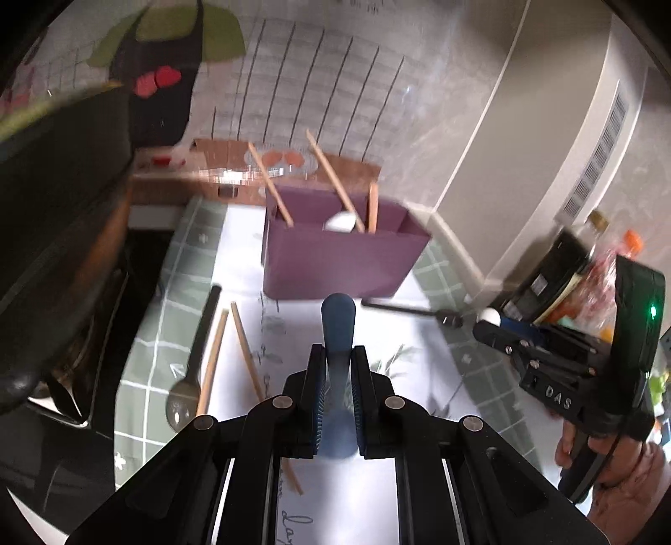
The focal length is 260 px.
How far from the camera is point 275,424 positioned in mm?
64

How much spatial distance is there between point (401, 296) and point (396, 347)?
9.0cm

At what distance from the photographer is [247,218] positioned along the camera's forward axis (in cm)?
37.8

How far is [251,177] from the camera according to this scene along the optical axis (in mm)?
368

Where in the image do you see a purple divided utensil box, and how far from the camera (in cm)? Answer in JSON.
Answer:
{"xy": [339, 255], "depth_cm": 26.5}

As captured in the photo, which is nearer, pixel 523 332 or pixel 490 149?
pixel 523 332

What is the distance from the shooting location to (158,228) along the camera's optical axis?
30.7 cm

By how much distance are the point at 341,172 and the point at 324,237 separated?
21.0cm

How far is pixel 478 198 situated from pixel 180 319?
466 millimetres

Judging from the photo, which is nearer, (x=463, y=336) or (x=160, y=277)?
(x=160, y=277)

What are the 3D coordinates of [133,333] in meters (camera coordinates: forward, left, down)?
(0.200, 0.207, 0.051)

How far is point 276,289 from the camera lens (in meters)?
0.28

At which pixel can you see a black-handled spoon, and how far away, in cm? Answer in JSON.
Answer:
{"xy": [196, 348], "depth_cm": 21.7}

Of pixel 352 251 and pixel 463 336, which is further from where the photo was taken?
pixel 463 336

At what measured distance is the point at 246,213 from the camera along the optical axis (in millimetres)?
385

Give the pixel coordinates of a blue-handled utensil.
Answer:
(337,323)

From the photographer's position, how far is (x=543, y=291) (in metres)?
0.28

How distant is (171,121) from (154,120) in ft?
0.10

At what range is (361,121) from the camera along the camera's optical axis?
0.34 m

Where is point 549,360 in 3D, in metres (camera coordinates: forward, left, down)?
(0.123, -0.142, 0.052)
